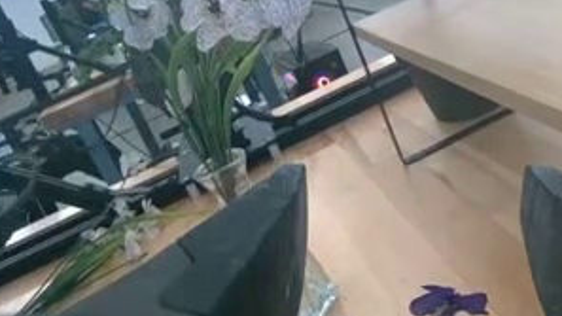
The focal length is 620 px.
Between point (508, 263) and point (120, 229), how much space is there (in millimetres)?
498

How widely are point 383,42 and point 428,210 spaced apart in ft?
0.476

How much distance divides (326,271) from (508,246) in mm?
145

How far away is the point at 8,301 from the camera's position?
0.717 metres

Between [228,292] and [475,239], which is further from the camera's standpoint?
[475,239]

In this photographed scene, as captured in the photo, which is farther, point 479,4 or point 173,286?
point 479,4

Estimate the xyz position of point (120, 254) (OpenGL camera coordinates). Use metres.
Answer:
(-0.170, -0.102, -0.701)

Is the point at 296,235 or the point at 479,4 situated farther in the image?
the point at 479,4

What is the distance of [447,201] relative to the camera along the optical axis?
1.618 feet

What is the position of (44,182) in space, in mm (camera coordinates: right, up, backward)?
(-275, -26, -767)

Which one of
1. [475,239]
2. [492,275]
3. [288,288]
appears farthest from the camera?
[475,239]

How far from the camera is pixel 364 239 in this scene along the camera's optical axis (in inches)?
19.74

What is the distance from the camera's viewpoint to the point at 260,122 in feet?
2.571

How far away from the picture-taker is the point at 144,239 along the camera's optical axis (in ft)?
2.318

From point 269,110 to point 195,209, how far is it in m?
0.208

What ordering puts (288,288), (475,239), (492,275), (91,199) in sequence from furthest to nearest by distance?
1. (91,199)
2. (475,239)
3. (492,275)
4. (288,288)

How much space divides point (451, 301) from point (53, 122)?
6.547 ft

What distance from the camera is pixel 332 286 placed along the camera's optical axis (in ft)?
1.515

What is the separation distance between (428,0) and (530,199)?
433 millimetres

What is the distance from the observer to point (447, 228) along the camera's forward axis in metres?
0.461

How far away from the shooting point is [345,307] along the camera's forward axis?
1.420 ft

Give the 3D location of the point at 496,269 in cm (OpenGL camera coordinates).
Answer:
(14.3, -7.4, -39.3)

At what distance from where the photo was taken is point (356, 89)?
2.684 feet
